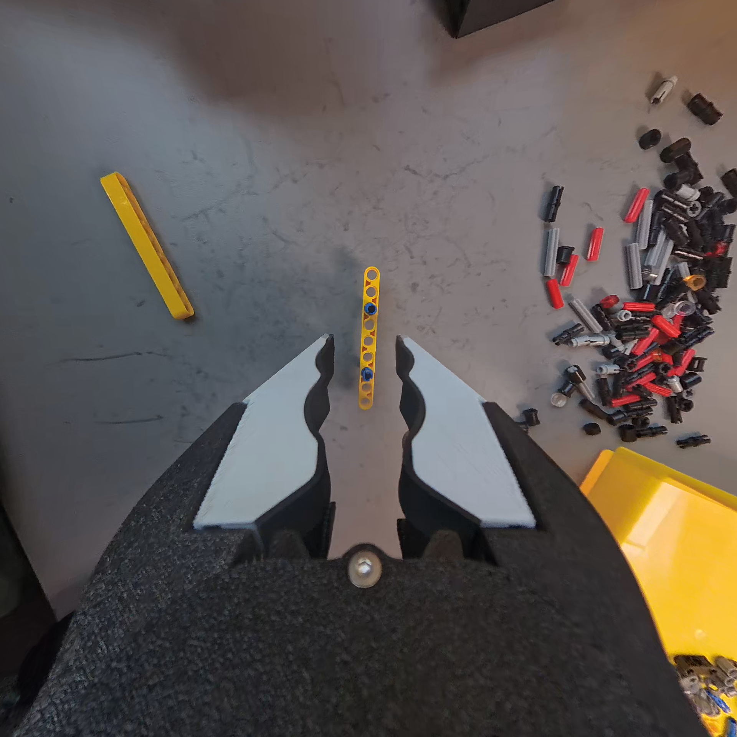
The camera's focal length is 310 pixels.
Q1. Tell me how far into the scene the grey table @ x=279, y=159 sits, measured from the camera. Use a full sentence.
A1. The z-distance from the camera to the grey table @ x=279, y=159 is 15 cm.

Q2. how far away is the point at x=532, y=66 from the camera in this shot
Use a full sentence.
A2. The point at x=532, y=66 has a depth from the camera of 15 cm.

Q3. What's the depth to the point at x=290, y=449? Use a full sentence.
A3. Measured from the camera, the point at x=290, y=449 is 8 cm away.

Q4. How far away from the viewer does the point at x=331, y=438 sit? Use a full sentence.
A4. The picture puts the point at x=331, y=438 at a depth of 18 cm.

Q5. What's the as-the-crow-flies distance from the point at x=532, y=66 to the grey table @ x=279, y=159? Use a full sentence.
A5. The distance from the point at x=532, y=66 to the grey table @ x=279, y=159 is 13 cm.

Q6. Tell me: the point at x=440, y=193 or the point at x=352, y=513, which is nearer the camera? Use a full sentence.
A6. The point at x=440, y=193 and the point at x=352, y=513 differ in depth, and the closer of them is the point at x=440, y=193.

